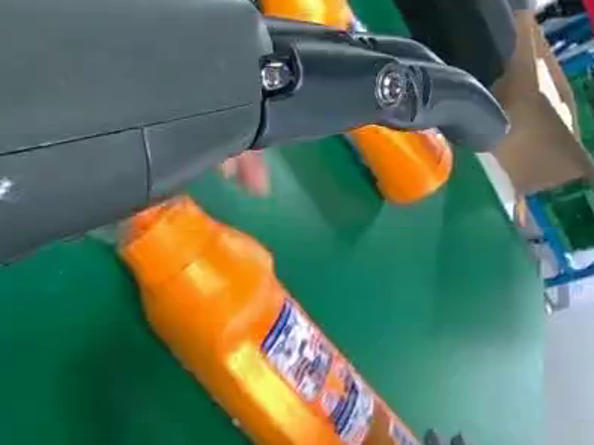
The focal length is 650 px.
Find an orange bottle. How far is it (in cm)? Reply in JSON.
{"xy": [227, 319], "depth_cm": 35.3}
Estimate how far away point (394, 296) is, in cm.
61.4
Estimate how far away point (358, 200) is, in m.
0.600
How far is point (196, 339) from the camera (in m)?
0.357
